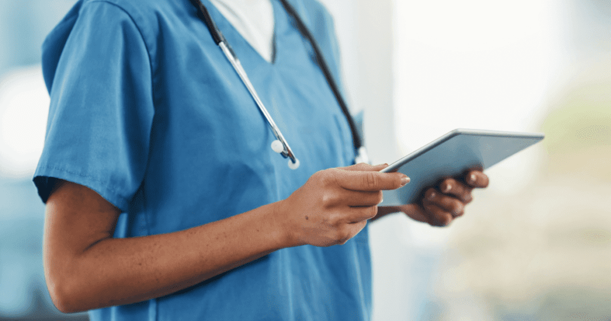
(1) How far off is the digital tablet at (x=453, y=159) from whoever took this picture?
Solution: 47.3cm.
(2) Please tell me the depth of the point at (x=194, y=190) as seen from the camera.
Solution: 45.2cm.
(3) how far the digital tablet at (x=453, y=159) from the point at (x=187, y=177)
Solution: 28.5cm.
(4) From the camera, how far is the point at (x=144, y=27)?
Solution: 43.7cm.
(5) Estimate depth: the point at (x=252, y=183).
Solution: 45.8cm.
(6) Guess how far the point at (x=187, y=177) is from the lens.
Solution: 45.1cm.
